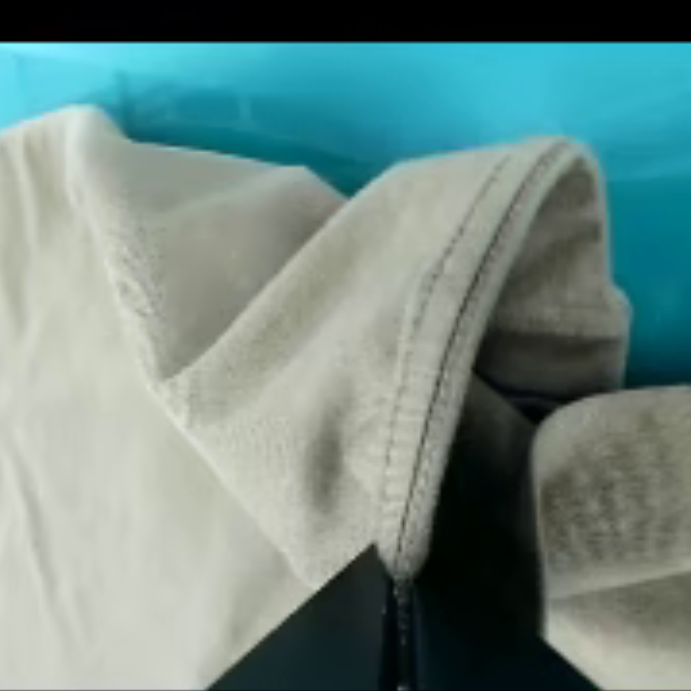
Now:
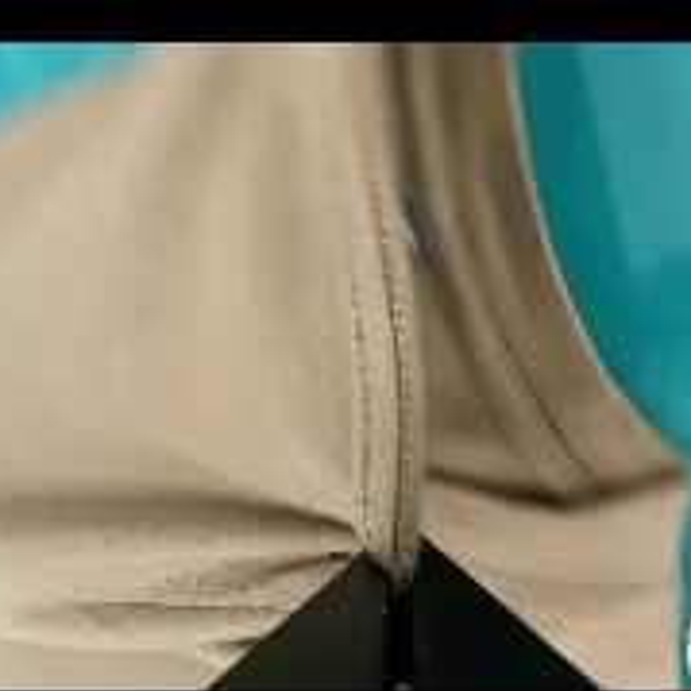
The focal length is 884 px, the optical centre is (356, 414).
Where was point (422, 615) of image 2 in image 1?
on the gripper
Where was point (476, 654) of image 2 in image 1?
on the gripper
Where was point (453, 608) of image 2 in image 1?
on the gripper
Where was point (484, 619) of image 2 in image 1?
on the gripper
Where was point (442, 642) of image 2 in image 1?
on the gripper
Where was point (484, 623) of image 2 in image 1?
on the gripper
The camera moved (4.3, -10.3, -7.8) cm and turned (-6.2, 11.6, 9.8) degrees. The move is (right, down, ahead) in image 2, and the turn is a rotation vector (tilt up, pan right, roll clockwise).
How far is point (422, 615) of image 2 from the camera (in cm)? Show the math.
In image 1: it moves with the camera, so can't triangulate
Depth ≈ 12.8 cm
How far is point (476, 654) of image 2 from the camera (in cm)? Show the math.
In image 1: it moves with the camera, so can't triangulate
Depth ≈ 11.4 cm
